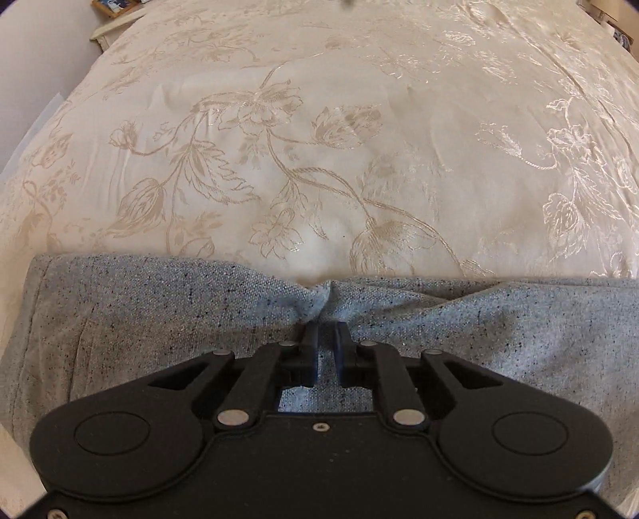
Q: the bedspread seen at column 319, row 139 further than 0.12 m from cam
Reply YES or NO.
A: YES
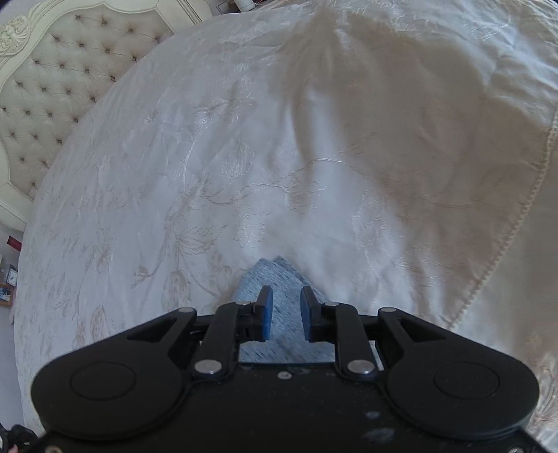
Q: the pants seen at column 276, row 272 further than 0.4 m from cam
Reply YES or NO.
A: NO
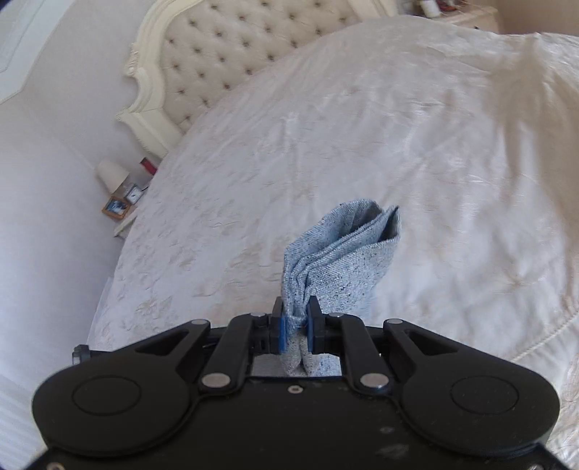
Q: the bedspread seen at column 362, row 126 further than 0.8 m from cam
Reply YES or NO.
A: NO
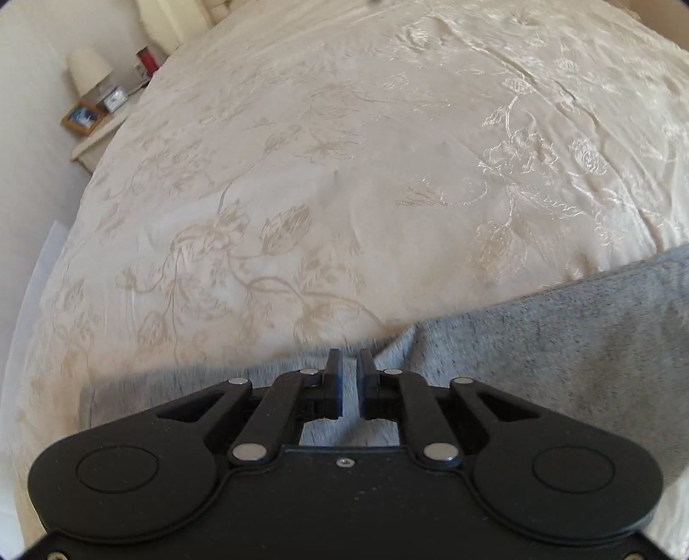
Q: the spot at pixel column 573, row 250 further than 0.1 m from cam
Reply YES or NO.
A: YES
